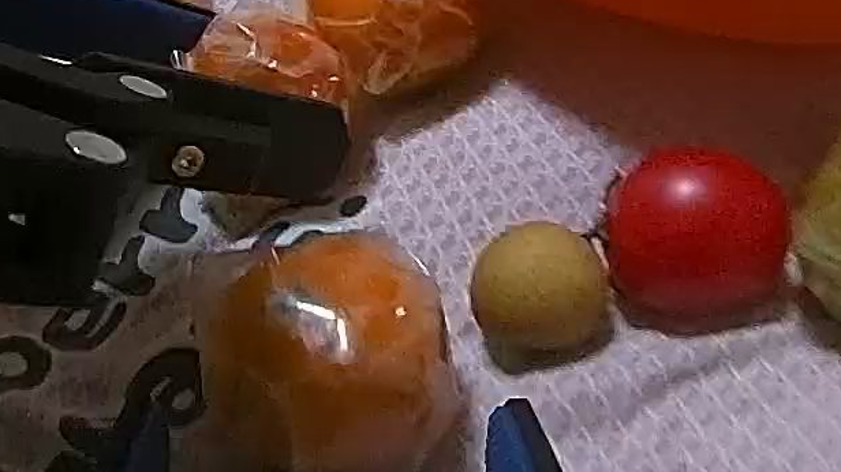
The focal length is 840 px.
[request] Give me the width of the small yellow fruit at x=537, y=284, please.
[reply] 2.4 centimetres.
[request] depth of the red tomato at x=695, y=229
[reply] 12.9 centimetres.
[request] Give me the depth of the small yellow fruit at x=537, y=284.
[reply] 13.4 centimetres.
